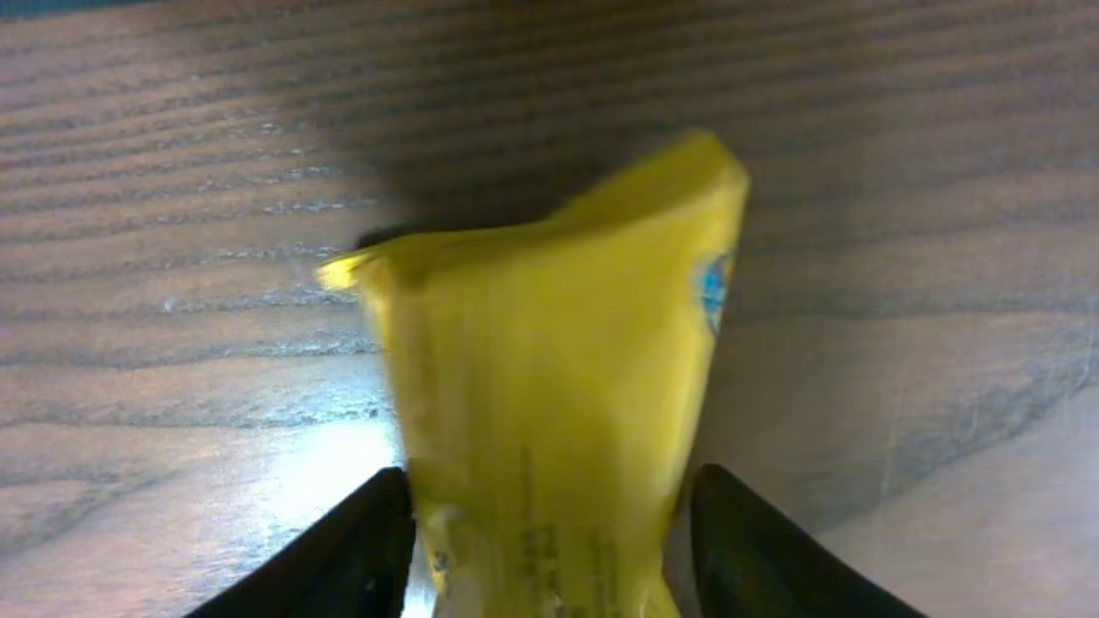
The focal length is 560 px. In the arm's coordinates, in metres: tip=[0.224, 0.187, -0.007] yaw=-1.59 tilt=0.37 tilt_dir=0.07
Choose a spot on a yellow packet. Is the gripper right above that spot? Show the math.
Yellow packet: at (543, 320)
Where the gripper would land: (543, 510)
Gap right in the image ≈ 0.001 m
Gap up in the image ≈ 0.034 m
Image right, in the arm's axes = (cos(yaw), sin(yaw)) = (cos(-1.59), sin(-1.59)) = (-0.019, -1.000)
Image up, in the arm's axes = (-sin(yaw), cos(yaw)) = (1.000, -0.019)
Move = gap right × image right + gap up × image up = 0.001 × (-0.019, -1.000) + 0.034 × (1.000, -0.019) = (0.034, -0.002) m
New position = tip + move = (0.224, 0.187) + (0.034, -0.002) = (0.258, 0.185) m
Distance to move = √(0.034² + (-0.002)²) = 0.034 m
Lined up (within 0.02 m)? 0.034 ≥ 0.02, so no
